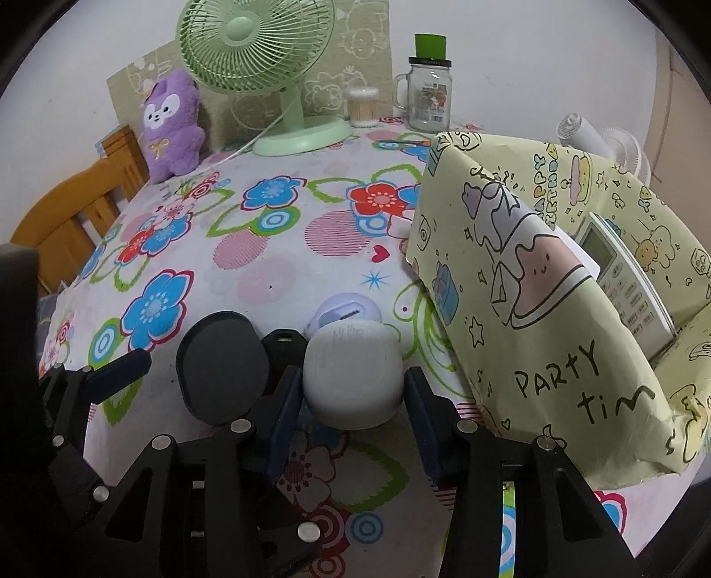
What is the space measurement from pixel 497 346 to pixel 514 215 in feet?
0.160

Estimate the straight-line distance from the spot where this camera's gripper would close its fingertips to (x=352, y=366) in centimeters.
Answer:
2.1

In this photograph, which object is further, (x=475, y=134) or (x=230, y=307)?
(x=230, y=307)

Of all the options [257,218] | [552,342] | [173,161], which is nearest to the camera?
[552,342]

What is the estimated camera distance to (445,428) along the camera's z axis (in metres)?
0.075

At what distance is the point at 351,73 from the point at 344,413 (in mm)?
574

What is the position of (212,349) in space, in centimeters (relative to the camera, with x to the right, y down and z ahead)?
(-8.1, 2.6, 14.1)

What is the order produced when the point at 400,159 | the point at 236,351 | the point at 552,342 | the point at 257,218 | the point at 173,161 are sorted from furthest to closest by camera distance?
the point at 173,161, the point at 400,159, the point at 257,218, the point at 236,351, the point at 552,342

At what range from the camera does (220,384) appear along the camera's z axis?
12.7 centimetres

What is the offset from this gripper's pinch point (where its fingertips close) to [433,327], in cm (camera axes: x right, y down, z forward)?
(4.7, -2.2, 2.9)

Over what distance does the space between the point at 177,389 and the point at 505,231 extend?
0.190 meters

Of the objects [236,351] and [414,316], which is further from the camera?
[414,316]

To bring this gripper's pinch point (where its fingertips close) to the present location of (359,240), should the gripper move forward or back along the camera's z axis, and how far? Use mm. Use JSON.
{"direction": "forward", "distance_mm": 83}

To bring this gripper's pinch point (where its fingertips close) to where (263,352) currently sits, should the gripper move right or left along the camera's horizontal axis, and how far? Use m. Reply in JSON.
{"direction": "left", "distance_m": 0.048}

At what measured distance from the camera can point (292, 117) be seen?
360 mm

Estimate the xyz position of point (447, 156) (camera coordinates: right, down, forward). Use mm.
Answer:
(39, -62, 98)

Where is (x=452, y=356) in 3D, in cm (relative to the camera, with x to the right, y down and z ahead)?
(5.6, 3.0, 14.6)

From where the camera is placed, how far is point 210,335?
14.7cm

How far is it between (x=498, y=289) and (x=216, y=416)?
136 millimetres

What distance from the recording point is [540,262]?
0.202ft

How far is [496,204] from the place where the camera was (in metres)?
0.076

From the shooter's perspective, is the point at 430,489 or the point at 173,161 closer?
the point at 430,489

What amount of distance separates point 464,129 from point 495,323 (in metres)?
0.499

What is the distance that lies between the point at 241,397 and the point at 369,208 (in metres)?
0.192

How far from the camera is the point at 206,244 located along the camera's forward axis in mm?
232

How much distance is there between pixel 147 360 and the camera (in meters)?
0.140

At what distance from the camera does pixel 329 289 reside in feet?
0.603
